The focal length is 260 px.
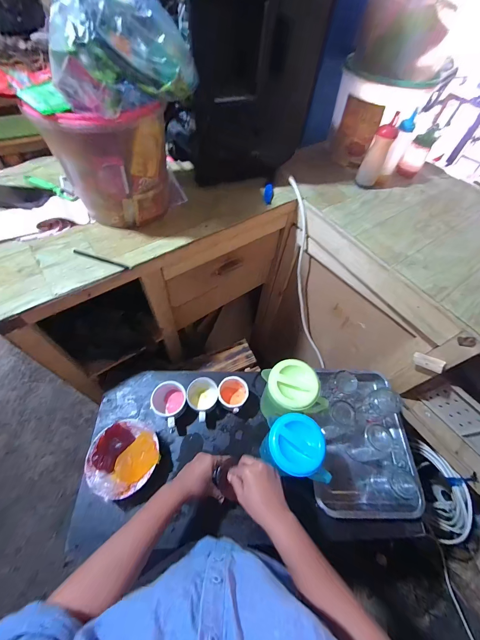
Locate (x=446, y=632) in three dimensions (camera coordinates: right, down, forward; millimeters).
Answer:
(843, 1271, 1065)

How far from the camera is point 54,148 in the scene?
1.647ft

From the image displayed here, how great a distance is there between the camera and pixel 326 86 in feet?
2.591

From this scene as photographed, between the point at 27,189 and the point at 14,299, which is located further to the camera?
the point at 27,189

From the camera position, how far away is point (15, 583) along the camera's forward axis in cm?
107.8

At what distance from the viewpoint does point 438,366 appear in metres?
0.623

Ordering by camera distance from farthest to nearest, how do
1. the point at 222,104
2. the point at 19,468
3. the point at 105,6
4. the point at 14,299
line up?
the point at 19,468
the point at 222,104
the point at 14,299
the point at 105,6

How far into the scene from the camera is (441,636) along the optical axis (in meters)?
1.072

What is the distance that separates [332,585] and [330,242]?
2.384ft

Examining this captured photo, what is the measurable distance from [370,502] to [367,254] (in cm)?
62.2

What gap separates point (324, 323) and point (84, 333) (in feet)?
2.560

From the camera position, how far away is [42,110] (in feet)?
1.391

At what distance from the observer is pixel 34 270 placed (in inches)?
22.08

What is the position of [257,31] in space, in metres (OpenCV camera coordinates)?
(0.033, -0.559, 0.507)

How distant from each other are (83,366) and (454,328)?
0.936 meters

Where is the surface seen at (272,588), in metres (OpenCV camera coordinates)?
(0.037, 0.304, 0.296)

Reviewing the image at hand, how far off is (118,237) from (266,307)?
724 mm

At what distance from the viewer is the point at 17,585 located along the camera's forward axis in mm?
1075

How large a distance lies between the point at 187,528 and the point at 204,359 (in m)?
0.471

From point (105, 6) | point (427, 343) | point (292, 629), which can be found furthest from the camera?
point (427, 343)

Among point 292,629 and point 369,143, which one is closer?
point 292,629

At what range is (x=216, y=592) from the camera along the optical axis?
270mm

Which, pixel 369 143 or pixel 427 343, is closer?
pixel 427 343
